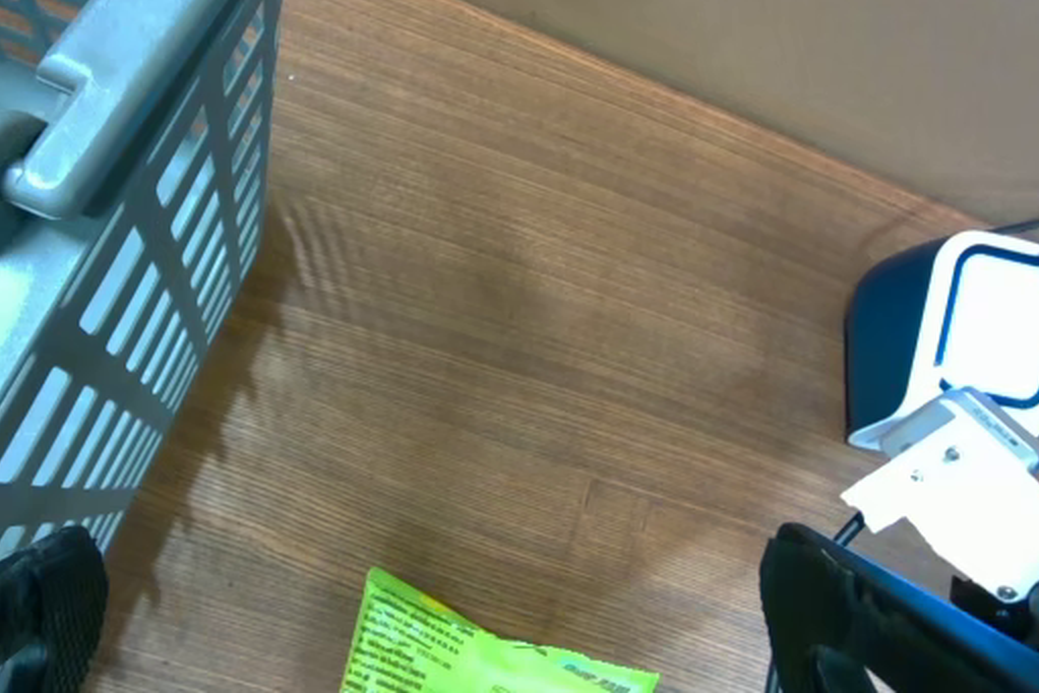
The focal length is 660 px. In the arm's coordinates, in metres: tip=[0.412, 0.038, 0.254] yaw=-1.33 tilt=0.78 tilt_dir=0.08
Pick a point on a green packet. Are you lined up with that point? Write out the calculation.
Green packet: pixel (419, 651)
Going straight down, the gripper lands at: (352, 547)
Offset right in the image ≈ 0.033 m
Offset up in the image ≈ -0.047 m
Image right, in the arm's axes = (cos(yaw), sin(yaw)) = (cos(-1.33), sin(-1.33)) = (0.238, -0.971)
Image up, in the arm's axes = (-sin(yaw), cos(yaw)) = (0.971, 0.238)
Move = offset right · image right + offset up · image up = 0.033 · (0.238, -0.971) + (-0.047) · (0.971, 0.238) = (-0.038, -0.043) m
New position = tip + move = (0.412, 0.038) + (-0.038, -0.043) = (0.374, -0.005) m
Length of the move = √((-0.038)² + (-0.043)²) = 0.057 m
Lined up (within 0.02 m)? 0.057 ≥ 0.02, so no
